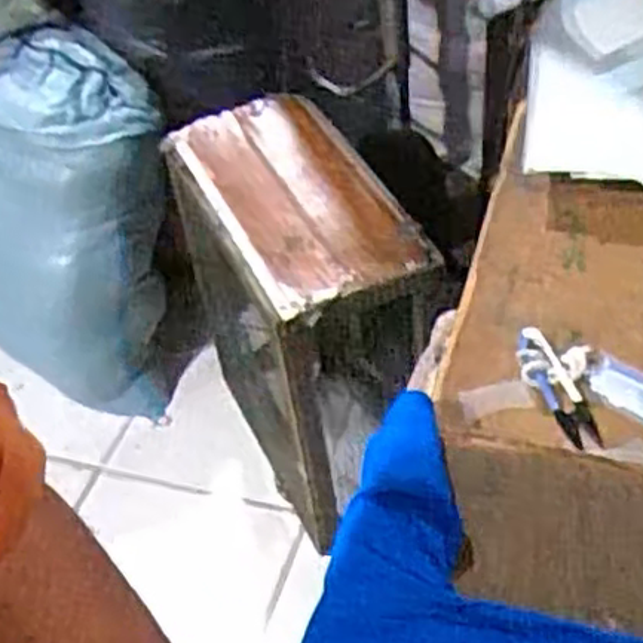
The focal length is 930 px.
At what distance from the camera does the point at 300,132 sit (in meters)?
1.457

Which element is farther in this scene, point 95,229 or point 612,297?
point 95,229

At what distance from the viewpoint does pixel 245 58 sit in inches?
67.66

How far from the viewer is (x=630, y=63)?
985 millimetres

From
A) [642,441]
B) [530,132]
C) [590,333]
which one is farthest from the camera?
[530,132]

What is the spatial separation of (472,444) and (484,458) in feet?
0.070

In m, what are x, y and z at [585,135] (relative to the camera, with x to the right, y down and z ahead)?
(0.287, -0.201, 0.987)

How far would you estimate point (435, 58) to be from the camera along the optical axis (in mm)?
2107

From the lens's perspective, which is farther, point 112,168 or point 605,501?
point 112,168

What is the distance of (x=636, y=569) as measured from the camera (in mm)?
626

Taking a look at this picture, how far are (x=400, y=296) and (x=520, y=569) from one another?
2.024 ft

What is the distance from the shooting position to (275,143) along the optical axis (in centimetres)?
142.8

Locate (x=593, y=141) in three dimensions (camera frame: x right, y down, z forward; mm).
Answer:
(293, -194, 982)

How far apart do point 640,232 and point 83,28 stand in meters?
1.246

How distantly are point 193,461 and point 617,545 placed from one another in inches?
49.59

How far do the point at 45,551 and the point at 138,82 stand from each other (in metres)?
1.380

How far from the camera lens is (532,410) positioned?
746 mm

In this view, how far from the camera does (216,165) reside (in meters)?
1.439

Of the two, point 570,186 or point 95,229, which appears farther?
point 95,229

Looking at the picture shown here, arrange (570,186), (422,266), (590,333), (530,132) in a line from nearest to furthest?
(590,333) → (570,186) → (530,132) → (422,266)

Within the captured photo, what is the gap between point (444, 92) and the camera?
220.4 cm

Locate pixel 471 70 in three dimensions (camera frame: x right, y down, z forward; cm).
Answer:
(33.9, -56.7, 207.0)

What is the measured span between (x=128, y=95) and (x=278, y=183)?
0.410m
